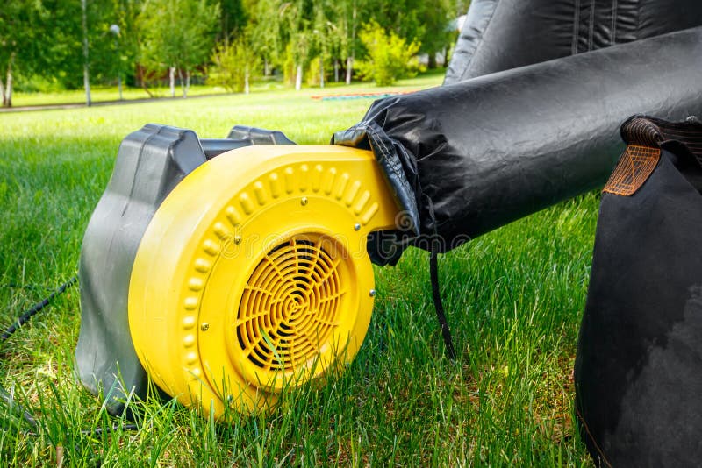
### Say the depth of the circular vent grille.
1.25 m

### Along the viewing direction, how far away is the surface at <216, 400>?
1.25 m

### i need the depth for the surface at <323, 285>
1.26 m

### What's the camera depth reading for the yellow plastic casing?
1.25 m

### Give me the range from the camera to the surface at <696, 296>.
1.22 m

